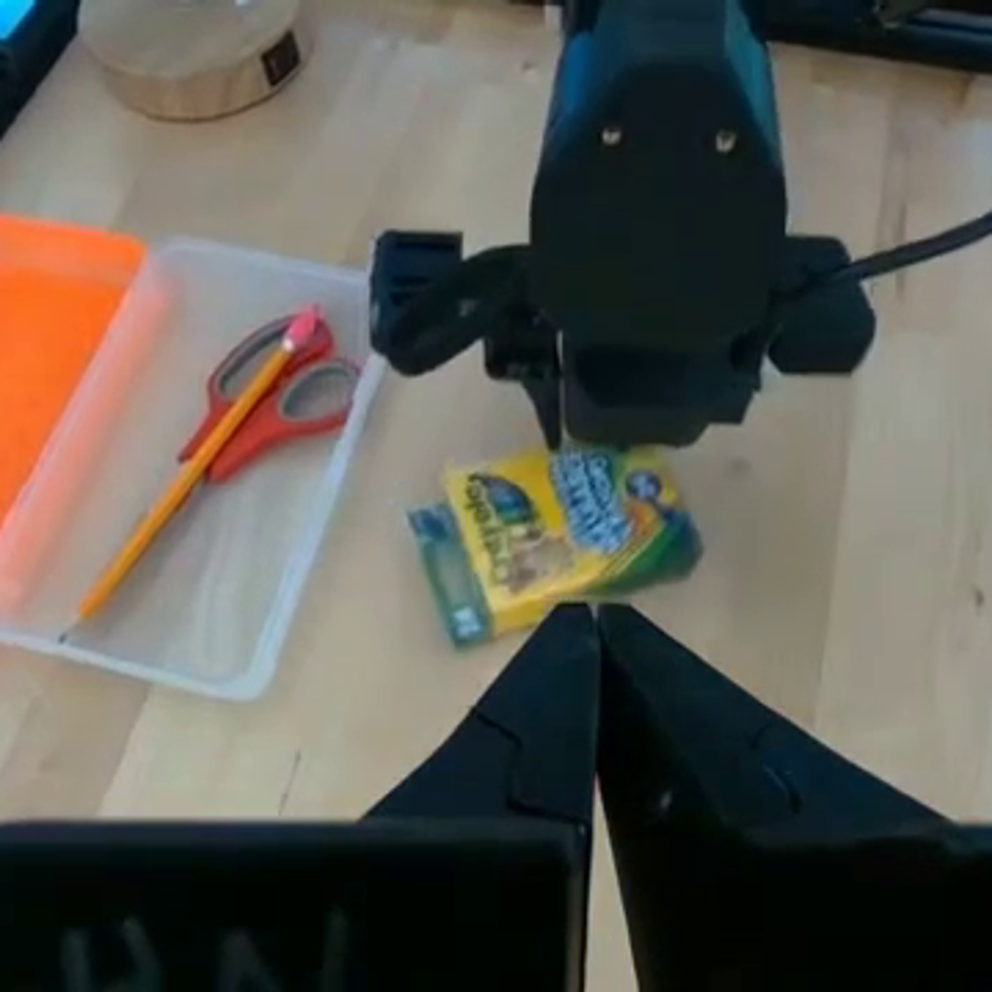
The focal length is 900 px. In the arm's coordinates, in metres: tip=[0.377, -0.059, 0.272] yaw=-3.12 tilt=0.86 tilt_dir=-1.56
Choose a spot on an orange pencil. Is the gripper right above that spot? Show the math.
Orange pencil: at (307, 321)
Spot straight below the gripper: (530, 900)
Gap right in the picture ≈ -0.111 m
Gap up in the picture ≈ 0.272 m
Picture right, in the arm's axes = (cos(yaw), sin(yaw)) = (cos(-3.12), sin(-3.12)) = (-1.000, -0.022)
Picture up, in the arm's axes = (-sin(yaw), cos(yaw)) = (0.022, -1.000)
Move = gap right × picture right + gap up × picture up = -0.111 × (-1.000, -0.022) + 0.272 × (0.022, -1.000) = (0.117, -0.270) m
Target = tip + move = (0.377, -0.059) + (0.117, -0.270) = (0.494, -0.329) m
Distance to move = √(0.117² + (-0.270)²) = 0.294 m
Lined up (within 0.02 m)? 0.294 ≥ 0.02, so no
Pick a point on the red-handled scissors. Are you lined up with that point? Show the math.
Red-handled scissors: at (307, 409)
Spot straight below the gripper: (530, 900)
Gap right in the picture ≈ -0.108 m
Gap up in the picture ≈ 0.224 m
Picture right, in the arm's axes = (cos(yaw), sin(yaw)) = (cos(-3.12), sin(-3.12)) = (-1.000, -0.022)
Picture up, in the arm's axes = (-sin(yaw), cos(yaw)) = (0.022, -1.000)
Move = gap right × picture right + gap up × picture up = -0.108 × (-1.000, -0.022) + 0.224 × (0.022, -1.000) = (0.113, -0.222) m
Target = tip + move = (0.377, -0.059) + (0.113, -0.222) = (0.490, -0.281) m
Distance to move = √(0.113² + (-0.222)²) = 0.249 m
Lined up (within 0.02 m)? 0.249 ≥ 0.02, so no
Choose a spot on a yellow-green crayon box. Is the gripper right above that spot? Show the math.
Yellow-green crayon box: at (558, 524)
Spot straight below the gripper: (530, 900)
Gap right in the picture ≈ 0.014 m
Gap up in the picture ≈ 0.156 m
Picture right, in the arm's axes = (cos(yaw), sin(yaw)) = (cos(-3.12), sin(-3.12)) = (-1.000, -0.022)
Picture up, in the arm's axes = (-sin(yaw), cos(yaw)) = (0.022, -1.000)
Move = gap right × picture right + gap up × picture up = 0.014 × (-1.000, -0.022) + 0.156 × (0.022, -1.000) = (-0.011, -0.156) m
Target = tip + move = (0.377, -0.059) + (-0.011, -0.156) = (0.366, -0.215) m
Distance to move = √((-0.011)² + (-0.156)²) = 0.156 m
Lined up (within 0.02 m)? 0.156 ≥ 0.02, so no
